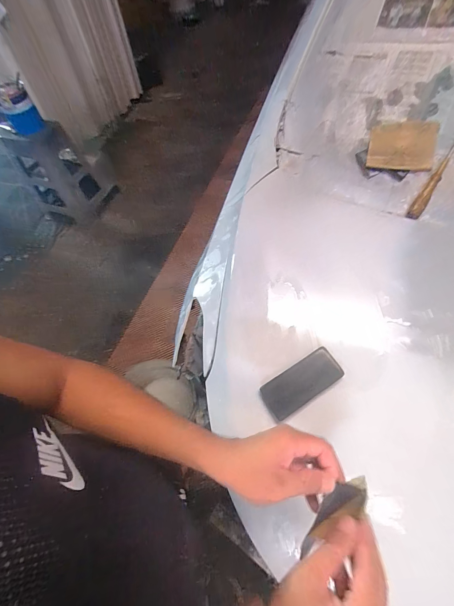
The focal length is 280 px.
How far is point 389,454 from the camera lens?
1.545ft

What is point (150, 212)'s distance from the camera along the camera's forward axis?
1.961m

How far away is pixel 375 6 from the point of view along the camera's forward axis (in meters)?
0.637

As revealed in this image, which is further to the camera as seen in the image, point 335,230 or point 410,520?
point 335,230

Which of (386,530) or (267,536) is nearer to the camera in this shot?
(386,530)

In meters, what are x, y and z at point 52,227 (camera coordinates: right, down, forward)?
(-1.116, -0.486, 1.805)

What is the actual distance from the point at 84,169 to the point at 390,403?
1.913 metres

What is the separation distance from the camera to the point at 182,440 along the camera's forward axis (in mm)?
327

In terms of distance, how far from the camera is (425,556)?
0.430m

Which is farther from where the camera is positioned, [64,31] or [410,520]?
[64,31]

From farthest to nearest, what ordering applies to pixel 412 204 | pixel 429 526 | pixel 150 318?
pixel 150 318 > pixel 412 204 > pixel 429 526

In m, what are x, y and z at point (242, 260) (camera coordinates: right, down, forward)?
(0.036, -0.100, 0.657)

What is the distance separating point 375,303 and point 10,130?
1767mm

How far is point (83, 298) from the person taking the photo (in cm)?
172.2

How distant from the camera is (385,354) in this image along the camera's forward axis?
1.666 feet

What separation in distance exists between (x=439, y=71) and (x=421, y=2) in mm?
164

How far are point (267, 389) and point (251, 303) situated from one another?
186mm

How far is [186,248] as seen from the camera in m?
1.808

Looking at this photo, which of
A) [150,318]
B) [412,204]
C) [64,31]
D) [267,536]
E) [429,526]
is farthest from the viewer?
[64,31]

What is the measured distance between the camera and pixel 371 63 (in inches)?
25.53

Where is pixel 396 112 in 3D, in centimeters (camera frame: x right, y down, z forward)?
(38.2, -42.8, 63.5)

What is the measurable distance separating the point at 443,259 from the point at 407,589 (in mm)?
546

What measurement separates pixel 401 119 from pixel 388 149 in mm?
71
